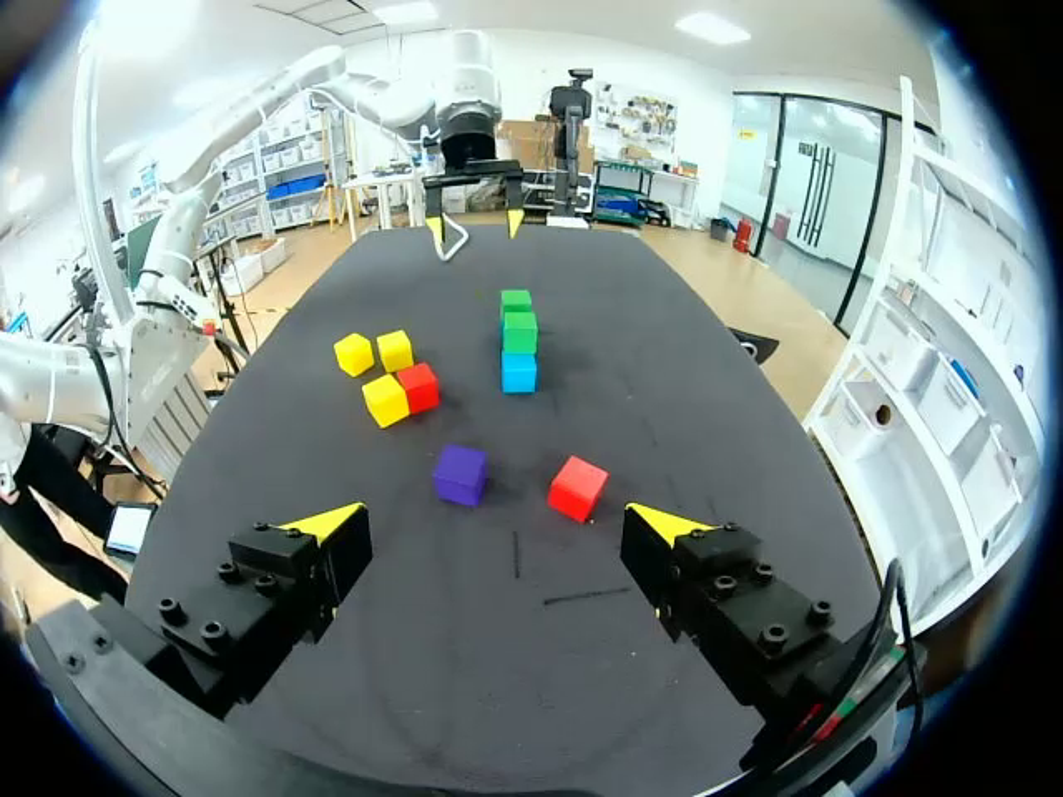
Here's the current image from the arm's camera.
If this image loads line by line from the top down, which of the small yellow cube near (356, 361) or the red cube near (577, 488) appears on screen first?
the small yellow cube
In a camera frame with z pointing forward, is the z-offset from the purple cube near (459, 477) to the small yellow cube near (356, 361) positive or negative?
positive
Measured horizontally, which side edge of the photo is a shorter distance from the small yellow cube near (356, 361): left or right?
left
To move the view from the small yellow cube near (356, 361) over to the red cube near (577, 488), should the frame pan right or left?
right
